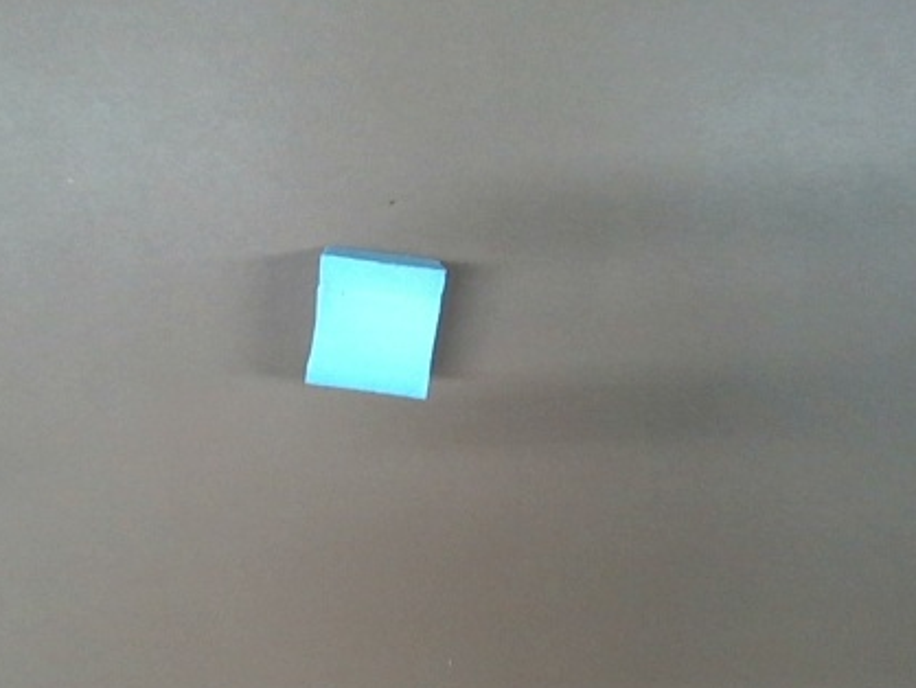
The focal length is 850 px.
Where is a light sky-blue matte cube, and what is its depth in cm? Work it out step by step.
Pixel: (378, 299)
Edges: (315, 314), (435, 330)
Size in the image = sqrt((435 - 315)^2 + (330 - 314)^2) = 121 px
True size: about 5.6 cm
Depth = focal length * true size / size in the image = 850 * 5.6 / 121 = 39.3 cm
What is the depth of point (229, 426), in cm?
47.0
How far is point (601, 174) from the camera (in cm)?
42.5
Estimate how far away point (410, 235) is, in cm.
43.7
